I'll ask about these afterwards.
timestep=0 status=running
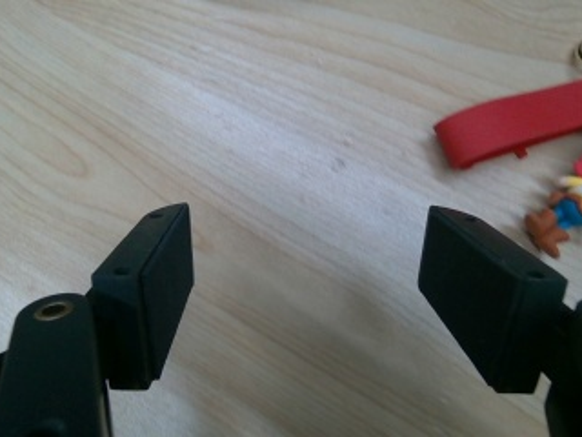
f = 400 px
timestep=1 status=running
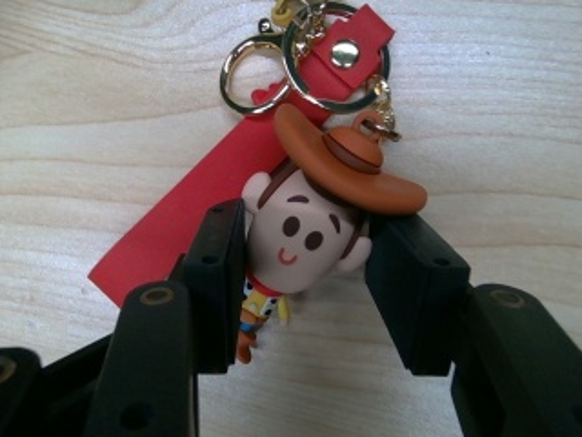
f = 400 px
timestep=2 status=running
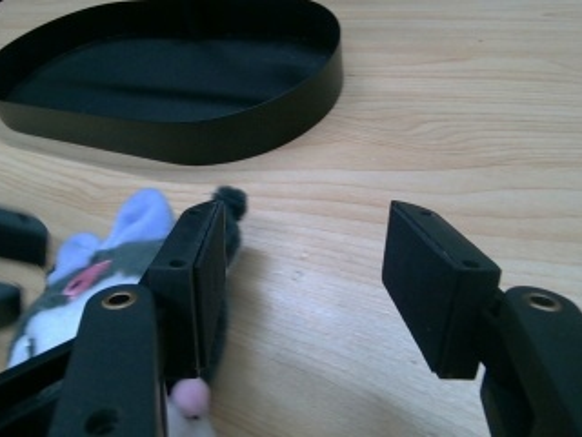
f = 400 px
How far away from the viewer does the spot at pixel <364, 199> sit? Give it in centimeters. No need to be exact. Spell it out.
nineteen centimetres
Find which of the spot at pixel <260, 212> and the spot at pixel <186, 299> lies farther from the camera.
the spot at pixel <260, 212>
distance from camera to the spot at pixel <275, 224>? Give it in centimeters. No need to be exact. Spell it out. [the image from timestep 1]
nine centimetres
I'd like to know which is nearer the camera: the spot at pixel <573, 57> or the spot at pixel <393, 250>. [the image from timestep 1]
the spot at pixel <393, 250>
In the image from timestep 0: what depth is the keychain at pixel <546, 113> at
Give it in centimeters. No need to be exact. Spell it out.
thirteen centimetres
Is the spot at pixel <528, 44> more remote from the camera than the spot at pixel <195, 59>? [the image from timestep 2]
no
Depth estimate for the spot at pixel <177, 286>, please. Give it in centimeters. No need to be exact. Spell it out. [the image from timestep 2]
seven centimetres
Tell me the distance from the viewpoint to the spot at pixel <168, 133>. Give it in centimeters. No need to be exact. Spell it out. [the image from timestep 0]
fourteen centimetres
